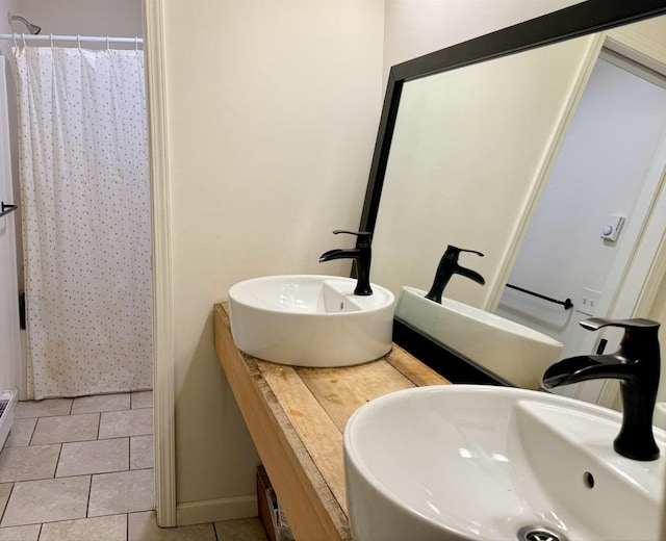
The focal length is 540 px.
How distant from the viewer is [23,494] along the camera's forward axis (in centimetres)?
207

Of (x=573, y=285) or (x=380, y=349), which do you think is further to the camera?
(x=380, y=349)

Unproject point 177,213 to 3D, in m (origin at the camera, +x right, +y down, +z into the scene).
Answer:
(-0.50, -0.18, 1.72)

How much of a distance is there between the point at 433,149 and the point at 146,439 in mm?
1888

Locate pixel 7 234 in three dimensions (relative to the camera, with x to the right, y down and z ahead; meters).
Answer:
(-1.57, -0.17, 2.60)

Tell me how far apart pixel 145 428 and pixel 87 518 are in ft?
2.16

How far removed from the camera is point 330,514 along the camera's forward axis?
0.79m

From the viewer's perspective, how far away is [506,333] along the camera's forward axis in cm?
119

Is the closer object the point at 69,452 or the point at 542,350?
the point at 542,350

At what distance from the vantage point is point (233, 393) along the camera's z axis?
1.76m

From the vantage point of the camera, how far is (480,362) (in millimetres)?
1245

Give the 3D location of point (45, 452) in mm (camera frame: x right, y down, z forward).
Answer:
(-1264, 798, 2357)

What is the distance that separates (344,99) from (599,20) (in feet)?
3.19

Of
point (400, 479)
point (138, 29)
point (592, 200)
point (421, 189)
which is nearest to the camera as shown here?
point (400, 479)

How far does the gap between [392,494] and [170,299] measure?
51.9 inches

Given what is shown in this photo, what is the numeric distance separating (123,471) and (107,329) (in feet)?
2.85

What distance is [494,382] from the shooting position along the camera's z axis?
117 cm

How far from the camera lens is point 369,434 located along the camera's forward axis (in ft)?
2.60

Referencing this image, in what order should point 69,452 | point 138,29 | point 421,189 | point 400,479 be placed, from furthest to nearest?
point 138,29 > point 69,452 > point 421,189 > point 400,479

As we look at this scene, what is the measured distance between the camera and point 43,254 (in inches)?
106

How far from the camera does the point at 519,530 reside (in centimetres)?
76

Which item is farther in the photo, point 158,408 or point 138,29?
point 138,29

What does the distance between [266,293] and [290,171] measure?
44 cm
